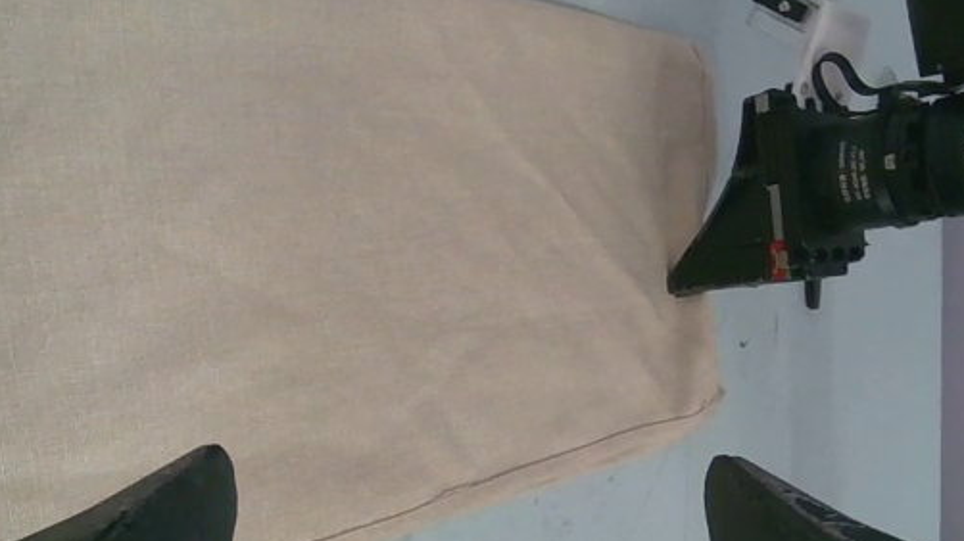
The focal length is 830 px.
distance from fingertips to the cloth near x=131, y=190	205 mm
